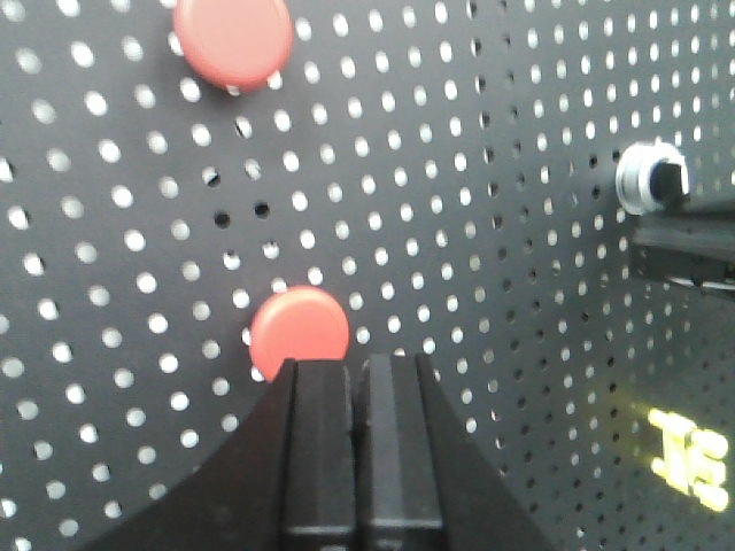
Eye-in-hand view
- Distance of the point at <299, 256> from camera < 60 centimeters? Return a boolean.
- true
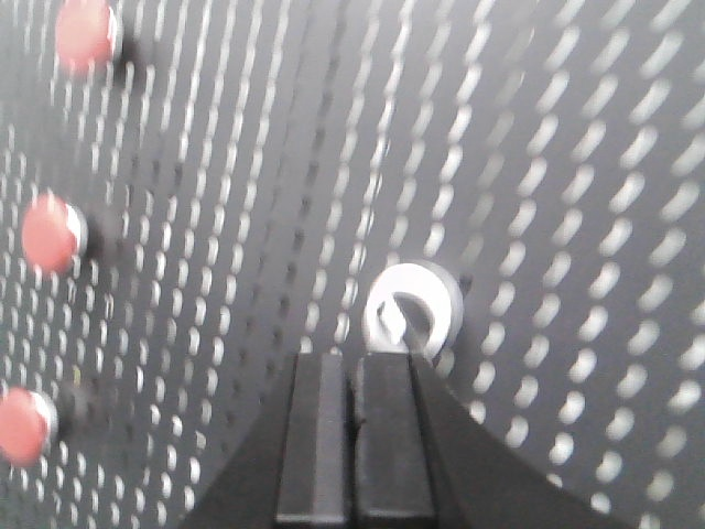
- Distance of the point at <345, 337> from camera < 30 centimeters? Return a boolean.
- true
